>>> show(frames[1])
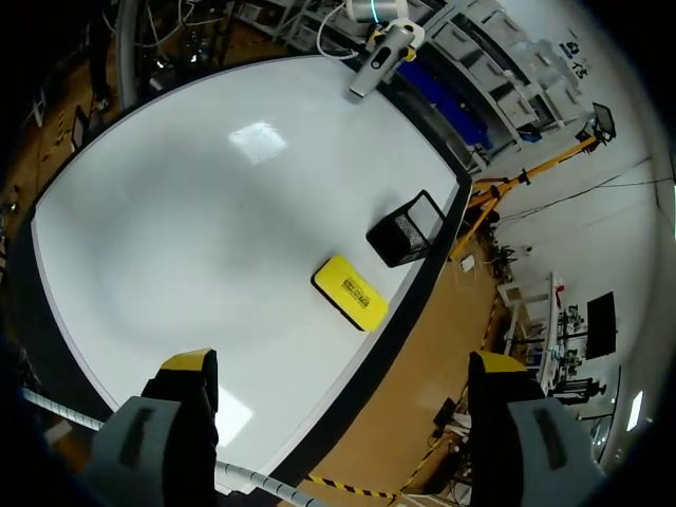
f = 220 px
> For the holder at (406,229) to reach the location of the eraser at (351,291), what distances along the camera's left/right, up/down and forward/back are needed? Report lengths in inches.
Left by 2.9in; down by 3.2in; back by 0.1in.
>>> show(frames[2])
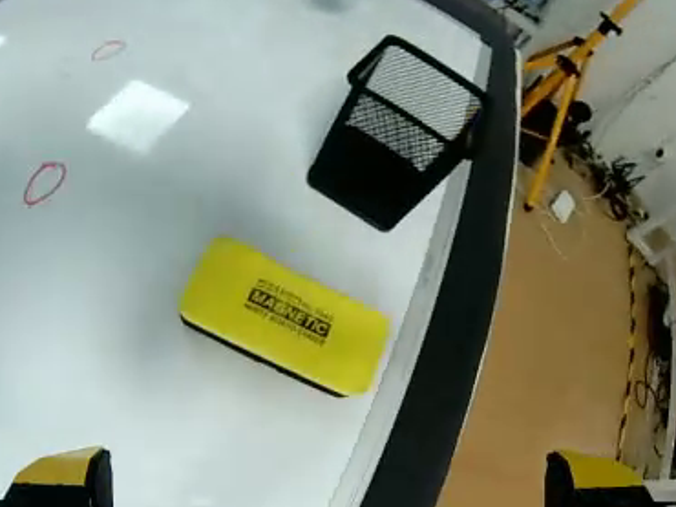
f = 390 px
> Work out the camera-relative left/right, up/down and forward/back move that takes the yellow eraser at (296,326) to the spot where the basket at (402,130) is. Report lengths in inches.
Right by 2.2in; up by 4.0in; back by 0.5in.
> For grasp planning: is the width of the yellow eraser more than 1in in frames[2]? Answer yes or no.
Yes.
